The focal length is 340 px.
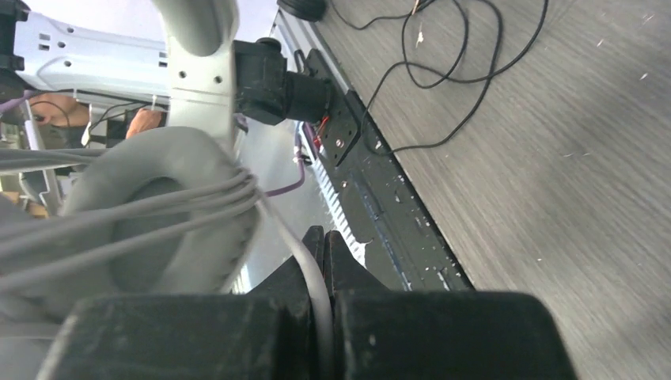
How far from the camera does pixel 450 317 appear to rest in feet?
0.108

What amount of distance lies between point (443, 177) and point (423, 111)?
72mm

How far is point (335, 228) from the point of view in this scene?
1.488 ft

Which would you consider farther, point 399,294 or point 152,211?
point 152,211

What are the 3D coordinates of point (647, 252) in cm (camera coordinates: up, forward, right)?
(-3.2, 18.7, 17.5)

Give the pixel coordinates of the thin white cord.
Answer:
(316,273)

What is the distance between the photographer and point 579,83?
22.0 cm

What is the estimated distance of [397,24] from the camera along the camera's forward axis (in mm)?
376

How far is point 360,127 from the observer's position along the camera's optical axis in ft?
1.374

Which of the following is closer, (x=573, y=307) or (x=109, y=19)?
(x=573, y=307)

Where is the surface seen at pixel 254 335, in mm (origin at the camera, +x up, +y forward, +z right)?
(-13, 32, -7)

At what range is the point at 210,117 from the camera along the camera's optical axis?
212 millimetres

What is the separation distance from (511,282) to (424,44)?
23.5 centimetres

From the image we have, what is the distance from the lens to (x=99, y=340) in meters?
0.031

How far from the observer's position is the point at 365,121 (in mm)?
417

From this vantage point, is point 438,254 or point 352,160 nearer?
point 438,254

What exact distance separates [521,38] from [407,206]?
172 mm

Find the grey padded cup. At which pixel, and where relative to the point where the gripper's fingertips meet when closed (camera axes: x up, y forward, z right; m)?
[158, 152], offset (0.039, 0.024, -0.085)

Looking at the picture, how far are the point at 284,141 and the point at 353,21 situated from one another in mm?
238
